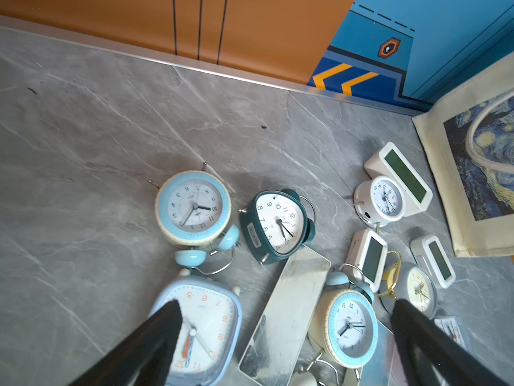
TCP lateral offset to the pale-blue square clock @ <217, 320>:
77 millimetres to the left
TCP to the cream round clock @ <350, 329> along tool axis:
111 millimetres
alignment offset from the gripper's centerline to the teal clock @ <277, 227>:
16 millimetres to the left; 83 millimetres down
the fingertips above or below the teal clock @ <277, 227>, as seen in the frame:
below
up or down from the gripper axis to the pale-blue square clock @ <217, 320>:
down
